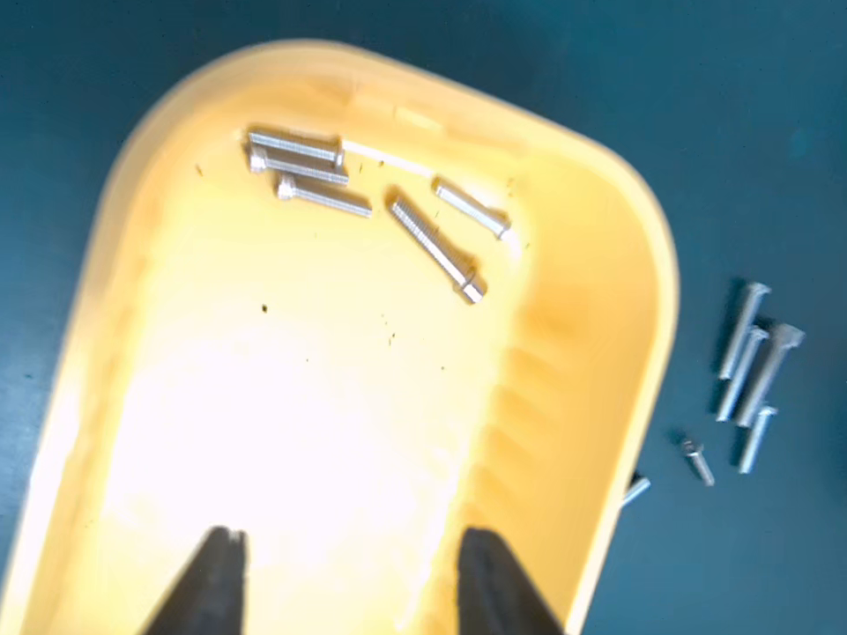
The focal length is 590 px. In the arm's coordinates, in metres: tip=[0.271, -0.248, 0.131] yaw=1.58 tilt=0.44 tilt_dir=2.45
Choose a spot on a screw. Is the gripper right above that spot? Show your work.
Screw: at (412, 218)
Going straight down, the gripper lands at: (260, 340)
Offset right in the image ≈ 0.055 m
Offset up in the image ≈ 0.037 m
Image right, in the arm's axes = (cos(yaw), sin(yaw)) = (cos(1.58), sin(1.58)) = (-0.009, 1.000)
Image up, in the arm's axes = (-sin(yaw), cos(yaw)) = (-1.000, -0.009)
Move = offset right × image right + offset up × image up = 0.055 × (-0.009, 1.000) + 0.037 × (-1.000, -0.009) = (-0.037, 0.055) m
New position = tip + move = (0.271, -0.248) + (-0.037, 0.055) = (0.234, -0.193) m
Distance to move = √((-0.037)² + 0.055²) = 0.066 m
Lined up (within 0.02 m)? 0.066 ≥ 0.02, so no
